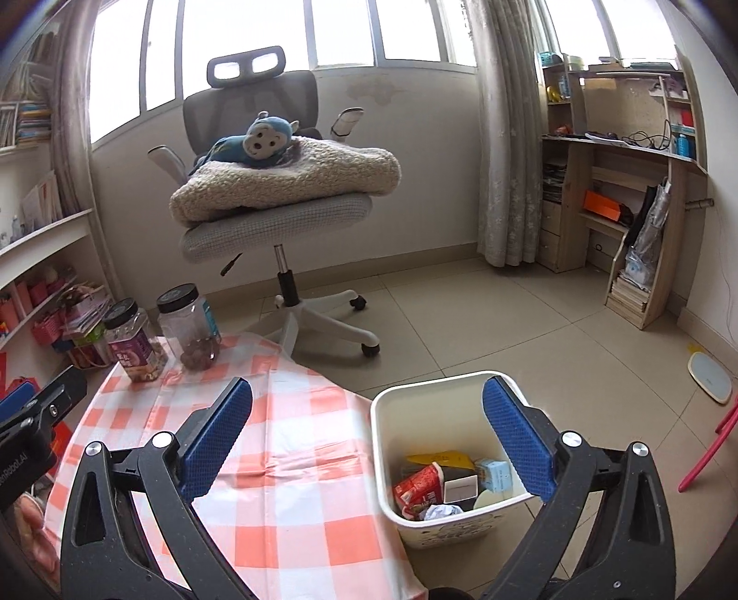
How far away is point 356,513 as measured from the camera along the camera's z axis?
252 mm

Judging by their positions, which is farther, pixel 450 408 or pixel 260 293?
pixel 260 293

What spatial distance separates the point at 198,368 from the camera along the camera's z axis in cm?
49.9

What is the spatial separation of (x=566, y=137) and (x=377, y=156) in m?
1.070

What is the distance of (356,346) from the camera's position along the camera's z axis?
96.0 cm

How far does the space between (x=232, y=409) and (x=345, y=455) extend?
0.281 meters

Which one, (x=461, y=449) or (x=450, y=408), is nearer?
(x=450, y=408)

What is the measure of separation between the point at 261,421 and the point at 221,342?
27.0 centimetres

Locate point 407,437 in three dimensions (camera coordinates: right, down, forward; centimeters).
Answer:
(6.8, 23.4, 45.1)

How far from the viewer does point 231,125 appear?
31.92 inches

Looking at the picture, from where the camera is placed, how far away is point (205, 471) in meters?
0.067

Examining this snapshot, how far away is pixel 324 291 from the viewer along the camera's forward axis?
138.0 centimetres

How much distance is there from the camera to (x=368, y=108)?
3.630 feet

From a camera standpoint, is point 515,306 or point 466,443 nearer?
point 466,443

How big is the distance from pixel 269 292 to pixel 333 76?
1.115 meters

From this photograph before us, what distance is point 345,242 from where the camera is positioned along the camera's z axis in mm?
1378

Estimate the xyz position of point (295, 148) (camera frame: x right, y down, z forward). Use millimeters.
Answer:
(-182, -382, 620)

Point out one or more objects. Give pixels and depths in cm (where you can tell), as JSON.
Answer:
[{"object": "light blue small box", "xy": [496, 476], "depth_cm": 38.6}, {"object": "tiled floor", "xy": [508, 323], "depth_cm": 96.8}, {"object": "trash bin", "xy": [385, 462]}, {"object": "red carton", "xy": [415, 487], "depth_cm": 38.4}, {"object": "yellow scrap", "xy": [443, 459]}]
